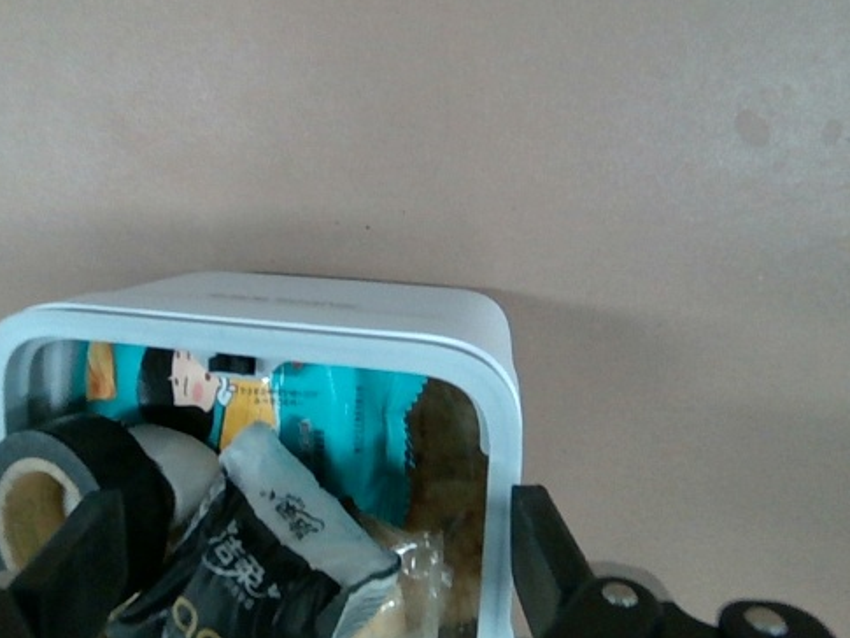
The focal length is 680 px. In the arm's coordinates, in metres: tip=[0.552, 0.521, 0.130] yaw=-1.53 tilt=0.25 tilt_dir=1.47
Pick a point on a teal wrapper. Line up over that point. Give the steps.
Teal wrapper: at (323, 419)
Going straight down, the gripper lands at: (345, 463)
Error right in the image ≈ -0.006 m
Error up in the image ≈ 0.012 m
Image right, in the arm's axes = (cos(yaw), sin(yaw)) = (cos(-1.53), sin(-1.53)) = (0.041, -0.999)
Image up, in the arm's axes = (-sin(yaw), cos(yaw)) = (0.999, 0.041)
Move = error right × image right + error up × image up = -0.006 × (0.041, -0.999) + 0.012 × (0.999, 0.041) = (0.012, 0.006) m
Goal = tip + move = (0.552, 0.521) + (0.012, 0.006) = (0.564, 0.527) m
Length of the move = √(0.012² + 0.006²) = 0.013 m
Lined up already (within 0.02 m)? 0.013 < 0.02, so yes
